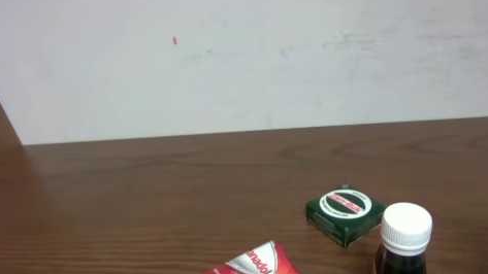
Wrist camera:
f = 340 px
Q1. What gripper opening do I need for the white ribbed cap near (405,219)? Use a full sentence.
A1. Edge to edge, the white ribbed cap near (405,219) spans 2.9 cm.

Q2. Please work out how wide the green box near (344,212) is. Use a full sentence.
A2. To fit around the green box near (344,212), the fingers should spread 6.4 cm.

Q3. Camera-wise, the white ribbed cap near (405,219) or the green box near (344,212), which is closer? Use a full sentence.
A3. The nearer to the camera, of the white ribbed cap near (405,219) and the green box near (344,212), is the white ribbed cap.

